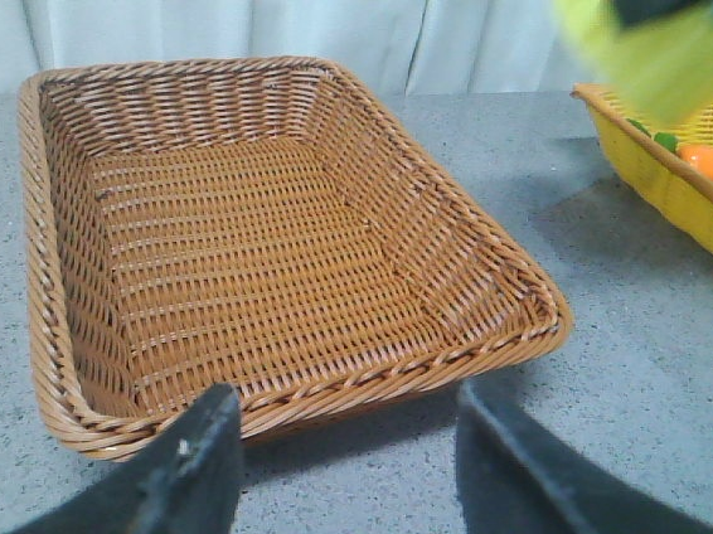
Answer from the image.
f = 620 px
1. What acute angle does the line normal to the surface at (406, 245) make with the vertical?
62°.
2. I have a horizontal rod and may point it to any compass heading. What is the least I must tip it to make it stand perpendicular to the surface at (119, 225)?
89°.
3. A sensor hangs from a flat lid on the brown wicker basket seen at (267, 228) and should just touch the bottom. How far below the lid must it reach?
2.2in.
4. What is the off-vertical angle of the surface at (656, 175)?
27°.
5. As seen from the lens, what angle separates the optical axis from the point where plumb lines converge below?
52°.
